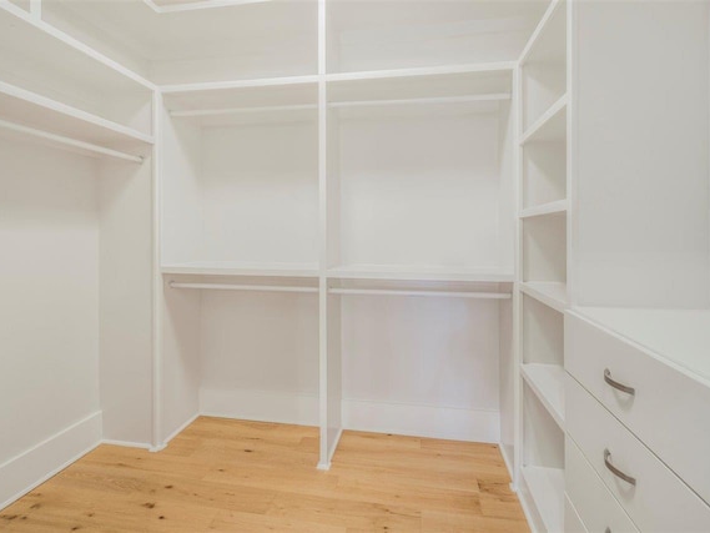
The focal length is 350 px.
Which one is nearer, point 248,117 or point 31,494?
point 31,494

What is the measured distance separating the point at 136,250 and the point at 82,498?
117cm

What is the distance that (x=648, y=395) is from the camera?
0.69 metres

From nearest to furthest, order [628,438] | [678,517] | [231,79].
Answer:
[678,517], [628,438], [231,79]

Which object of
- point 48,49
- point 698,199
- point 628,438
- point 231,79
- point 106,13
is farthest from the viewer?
point 231,79

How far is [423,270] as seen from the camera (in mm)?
1839

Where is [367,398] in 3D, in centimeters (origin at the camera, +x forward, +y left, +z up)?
(214, -8, -81)

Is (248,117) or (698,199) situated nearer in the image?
(698,199)

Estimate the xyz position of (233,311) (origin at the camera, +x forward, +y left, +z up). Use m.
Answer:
(2.28, 0.78, -0.29)

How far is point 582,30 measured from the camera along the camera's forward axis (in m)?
1.04

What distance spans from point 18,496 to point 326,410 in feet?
4.55

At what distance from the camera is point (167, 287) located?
1.99 meters

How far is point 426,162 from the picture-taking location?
2.03 meters

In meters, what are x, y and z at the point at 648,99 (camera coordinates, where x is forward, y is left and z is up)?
(1.01, -0.87, 0.49)

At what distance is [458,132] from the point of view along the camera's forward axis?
6.52 ft

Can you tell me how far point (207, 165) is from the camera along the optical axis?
7.47 ft

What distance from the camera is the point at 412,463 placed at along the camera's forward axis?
180 centimetres

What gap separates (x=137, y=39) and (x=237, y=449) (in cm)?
240

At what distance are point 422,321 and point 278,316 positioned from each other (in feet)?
2.94

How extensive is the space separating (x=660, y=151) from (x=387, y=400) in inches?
68.6

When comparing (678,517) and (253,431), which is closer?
(678,517)

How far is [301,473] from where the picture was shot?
1.73 meters

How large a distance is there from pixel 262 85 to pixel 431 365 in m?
1.78
